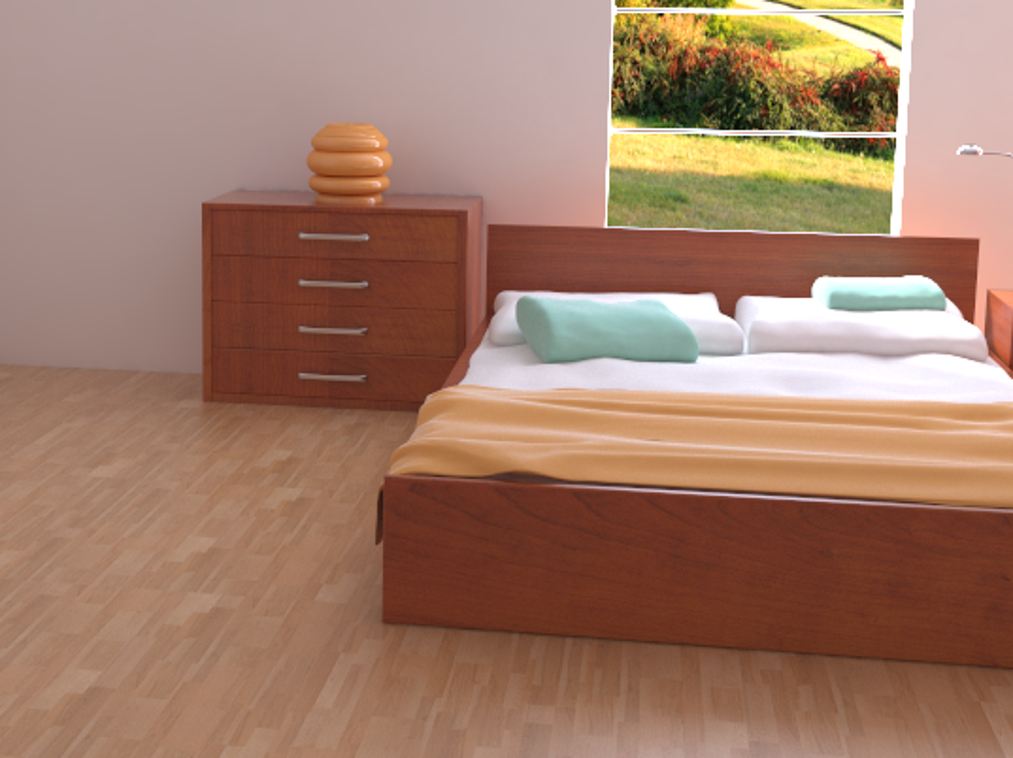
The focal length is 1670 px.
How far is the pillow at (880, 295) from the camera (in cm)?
469.2
